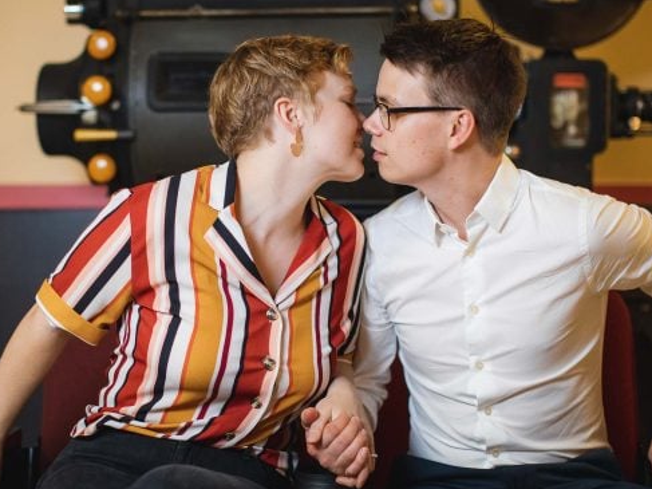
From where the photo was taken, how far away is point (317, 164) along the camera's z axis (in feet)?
5.10

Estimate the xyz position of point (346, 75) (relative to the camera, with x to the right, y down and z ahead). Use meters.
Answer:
(0.03, -0.29, 1.61)

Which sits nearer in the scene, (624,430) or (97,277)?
(97,277)

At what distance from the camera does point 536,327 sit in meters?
1.55

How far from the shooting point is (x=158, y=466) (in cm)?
135

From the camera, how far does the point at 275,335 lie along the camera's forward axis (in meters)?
1.50

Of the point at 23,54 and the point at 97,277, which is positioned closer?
the point at 97,277

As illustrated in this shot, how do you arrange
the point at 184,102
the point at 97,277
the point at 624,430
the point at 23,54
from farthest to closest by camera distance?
1. the point at 23,54
2. the point at 184,102
3. the point at 624,430
4. the point at 97,277

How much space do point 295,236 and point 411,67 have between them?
1.15ft

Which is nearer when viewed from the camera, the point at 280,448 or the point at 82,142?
the point at 280,448

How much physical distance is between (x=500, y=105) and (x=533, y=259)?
275 mm

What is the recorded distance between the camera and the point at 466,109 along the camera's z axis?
160cm

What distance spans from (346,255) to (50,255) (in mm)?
1359

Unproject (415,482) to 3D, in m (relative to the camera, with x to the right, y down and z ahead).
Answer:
(0.15, 0.41, 1.62)

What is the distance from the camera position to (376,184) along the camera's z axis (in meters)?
2.24

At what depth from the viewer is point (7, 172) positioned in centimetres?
275

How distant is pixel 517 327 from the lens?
5.09 ft

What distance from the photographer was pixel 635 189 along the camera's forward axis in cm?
274

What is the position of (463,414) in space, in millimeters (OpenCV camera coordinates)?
(231, 286, 1585)

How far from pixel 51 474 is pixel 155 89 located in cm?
107

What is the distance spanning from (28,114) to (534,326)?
1.81 meters

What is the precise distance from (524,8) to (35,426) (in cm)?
172

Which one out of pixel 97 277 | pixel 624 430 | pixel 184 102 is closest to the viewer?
pixel 97 277
